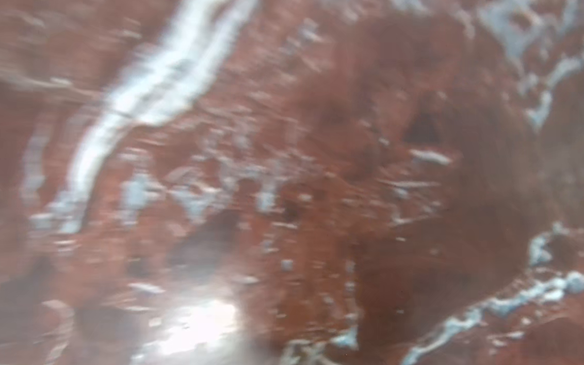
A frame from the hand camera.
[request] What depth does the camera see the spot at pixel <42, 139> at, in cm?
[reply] 10.4 cm
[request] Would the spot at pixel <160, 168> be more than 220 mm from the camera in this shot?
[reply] no
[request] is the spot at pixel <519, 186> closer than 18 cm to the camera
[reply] yes
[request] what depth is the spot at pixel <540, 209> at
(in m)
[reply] 0.099 m
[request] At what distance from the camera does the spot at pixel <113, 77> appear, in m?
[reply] 0.100 m
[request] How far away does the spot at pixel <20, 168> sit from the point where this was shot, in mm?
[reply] 105 mm
